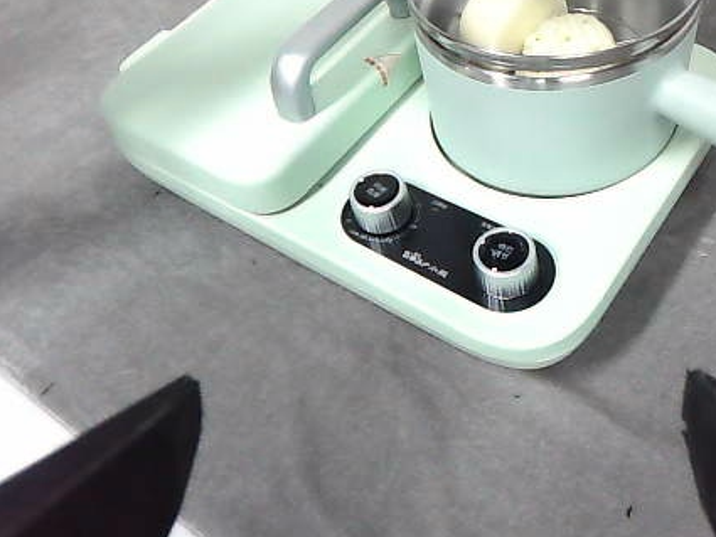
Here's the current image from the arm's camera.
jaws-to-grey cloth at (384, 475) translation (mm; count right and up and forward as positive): [-30, -199, 219]
